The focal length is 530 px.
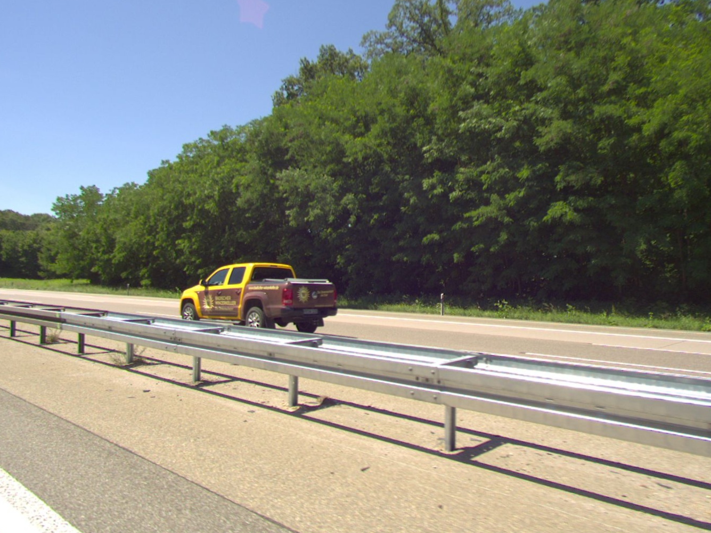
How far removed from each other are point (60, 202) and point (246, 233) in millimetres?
43580

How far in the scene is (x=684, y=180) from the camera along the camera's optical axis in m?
25.8

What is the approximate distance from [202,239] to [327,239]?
15221mm

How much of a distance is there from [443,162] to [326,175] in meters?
7.28

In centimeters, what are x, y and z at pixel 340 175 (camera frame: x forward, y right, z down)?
(3353, -94, -556)

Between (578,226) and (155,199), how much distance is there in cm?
3829

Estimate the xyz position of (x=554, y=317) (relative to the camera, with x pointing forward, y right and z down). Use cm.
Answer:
(2422, 912, 226)

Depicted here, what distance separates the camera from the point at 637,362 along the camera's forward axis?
982cm

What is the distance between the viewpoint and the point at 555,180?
85.1 feet

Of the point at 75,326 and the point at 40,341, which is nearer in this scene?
the point at 75,326

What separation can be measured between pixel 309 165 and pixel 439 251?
1056cm

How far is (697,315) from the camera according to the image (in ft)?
75.2

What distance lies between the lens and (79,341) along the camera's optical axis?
1155cm

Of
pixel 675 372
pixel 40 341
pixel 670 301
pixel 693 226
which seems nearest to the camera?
pixel 675 372

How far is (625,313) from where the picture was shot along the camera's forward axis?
23.6 metres

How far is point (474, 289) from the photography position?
30716mm

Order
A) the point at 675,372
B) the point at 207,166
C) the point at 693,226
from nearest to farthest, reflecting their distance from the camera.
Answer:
the point at 675,372
the point at 693,226
the point at 207,166

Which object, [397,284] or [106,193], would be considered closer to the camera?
[397,284]

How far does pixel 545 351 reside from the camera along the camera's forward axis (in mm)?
11260

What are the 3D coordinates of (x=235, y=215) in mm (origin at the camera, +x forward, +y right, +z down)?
(43074, -9674, -3960)

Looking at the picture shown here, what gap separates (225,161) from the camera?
144ft

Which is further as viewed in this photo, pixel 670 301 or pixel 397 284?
pixel 670 301

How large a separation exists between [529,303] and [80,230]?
59.0 m
